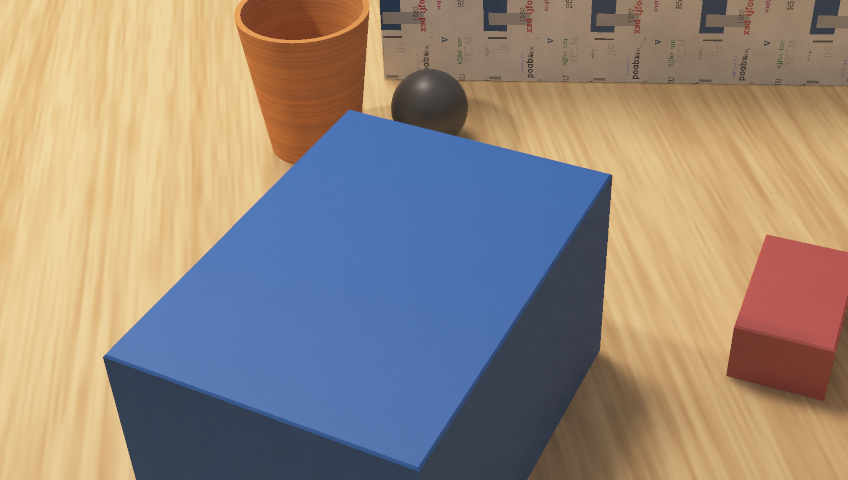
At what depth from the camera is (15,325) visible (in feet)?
1.800

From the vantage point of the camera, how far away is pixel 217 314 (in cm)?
41.1

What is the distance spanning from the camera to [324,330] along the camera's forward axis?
0.403 metres

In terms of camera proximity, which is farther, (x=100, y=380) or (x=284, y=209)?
(x=100, y=380)

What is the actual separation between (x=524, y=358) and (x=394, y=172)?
94 millimetres

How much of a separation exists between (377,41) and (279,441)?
1.313 ft

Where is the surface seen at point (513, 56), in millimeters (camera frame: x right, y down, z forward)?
(49, -101, 685)

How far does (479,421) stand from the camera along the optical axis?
0.395m

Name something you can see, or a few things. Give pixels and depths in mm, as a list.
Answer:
- box (376,318): 406 mm
- ball (430,102): 620 mm

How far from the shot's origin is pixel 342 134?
0.493 meters

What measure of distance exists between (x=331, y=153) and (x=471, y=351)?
0.124 m

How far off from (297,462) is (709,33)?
38.7 cm

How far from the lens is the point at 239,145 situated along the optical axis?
65.5cm

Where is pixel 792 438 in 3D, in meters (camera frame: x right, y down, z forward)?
(0.143, 0.077, 0.480)

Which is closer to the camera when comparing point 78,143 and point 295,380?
point 295,380

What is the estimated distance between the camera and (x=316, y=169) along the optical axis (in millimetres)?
475

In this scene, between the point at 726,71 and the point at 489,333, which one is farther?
the point at 726,71

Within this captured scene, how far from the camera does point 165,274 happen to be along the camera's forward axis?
1.879ft
